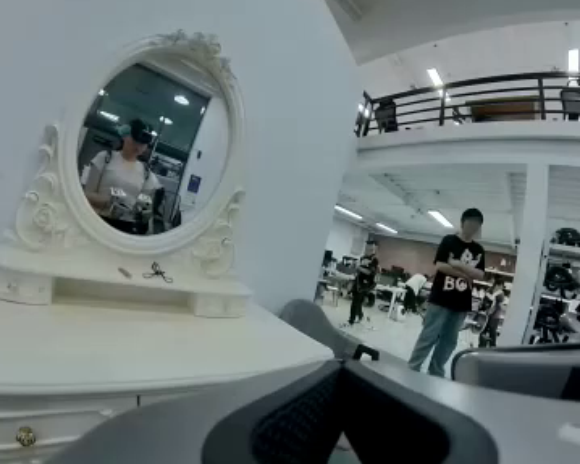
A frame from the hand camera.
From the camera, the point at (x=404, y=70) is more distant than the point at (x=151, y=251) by 294 centimeters.
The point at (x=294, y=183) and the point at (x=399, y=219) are 402 centimeters apart.
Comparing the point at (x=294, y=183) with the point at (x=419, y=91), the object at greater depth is the point at (x=419, y=91).
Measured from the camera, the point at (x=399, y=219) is 445 centimeters away.
